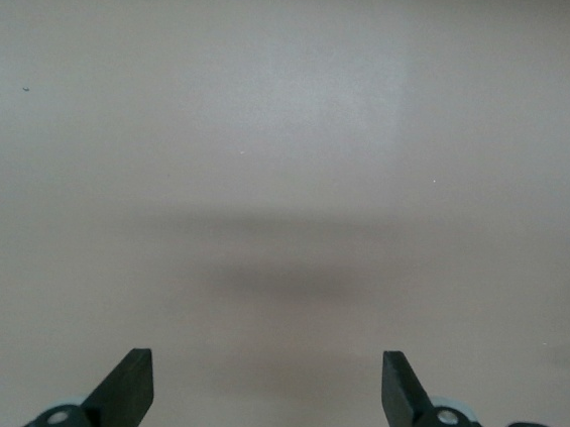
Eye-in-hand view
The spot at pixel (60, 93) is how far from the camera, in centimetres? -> Roughly 54.2 cm
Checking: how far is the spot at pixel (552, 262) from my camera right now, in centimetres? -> Roughly 56.0 cm
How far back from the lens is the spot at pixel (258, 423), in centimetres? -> Roughly 62.2 cm
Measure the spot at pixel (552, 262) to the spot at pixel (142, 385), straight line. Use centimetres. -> Roughly 60.9 cm
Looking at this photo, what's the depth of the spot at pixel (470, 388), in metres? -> Roughly 0.598 m
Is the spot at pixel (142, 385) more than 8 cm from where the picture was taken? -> Yes
